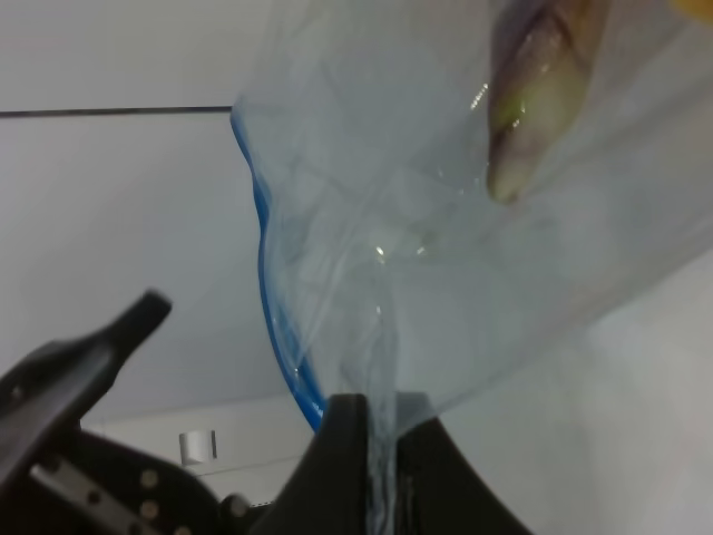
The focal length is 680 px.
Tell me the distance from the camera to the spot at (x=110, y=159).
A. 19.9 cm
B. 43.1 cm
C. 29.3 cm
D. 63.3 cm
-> D. 63.3 cm
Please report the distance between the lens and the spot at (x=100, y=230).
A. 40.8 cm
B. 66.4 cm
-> B. 66.4 cm
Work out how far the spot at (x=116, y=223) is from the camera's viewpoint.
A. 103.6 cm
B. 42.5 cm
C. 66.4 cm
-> C. 66.4 cm
